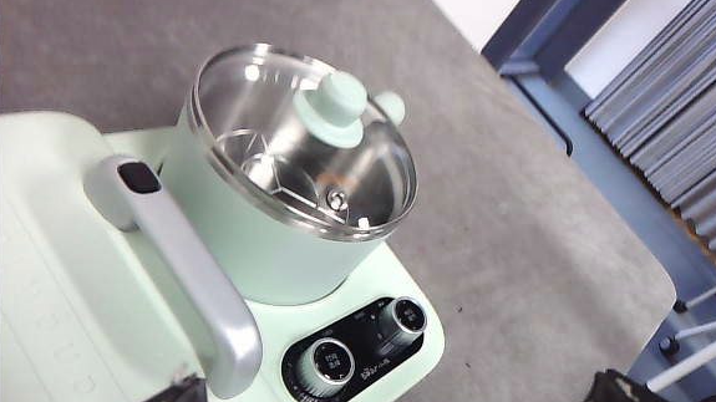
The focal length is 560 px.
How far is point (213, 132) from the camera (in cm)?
31.8
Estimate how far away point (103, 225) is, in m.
0.307
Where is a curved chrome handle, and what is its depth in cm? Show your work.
Pixel: (125, 191)
Endpoints: (108, 158), (251, 381)
Span in the image = sqrt((251 - 108)^2 + (381 - 158)^2) = 265 px
True span ≈ 13.8 cm
Depth = focal length * true span / span in the image = 560 * 13.8 / 265 = 29.2 cm
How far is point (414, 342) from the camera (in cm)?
43.3
